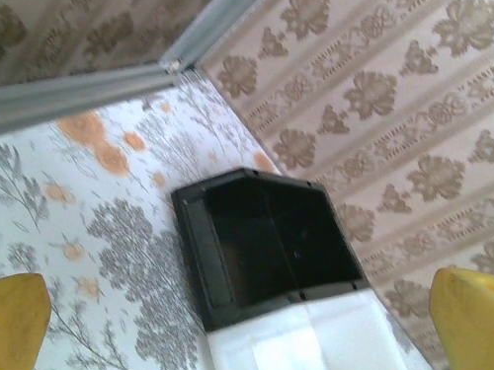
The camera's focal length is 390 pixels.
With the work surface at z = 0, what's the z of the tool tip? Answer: 0.190 m
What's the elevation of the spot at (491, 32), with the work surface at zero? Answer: 0.306 m
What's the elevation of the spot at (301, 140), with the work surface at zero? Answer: 0.039 m
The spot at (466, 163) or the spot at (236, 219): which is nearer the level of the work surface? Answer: the spot at (236, 219)
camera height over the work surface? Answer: 0.255 m
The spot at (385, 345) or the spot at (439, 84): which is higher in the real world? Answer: the spot at (439, 84)
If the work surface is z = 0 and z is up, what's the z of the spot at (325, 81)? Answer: 0.122 m
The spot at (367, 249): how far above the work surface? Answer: 0.017 m
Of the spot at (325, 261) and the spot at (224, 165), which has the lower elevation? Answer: the spot at (224, 165)
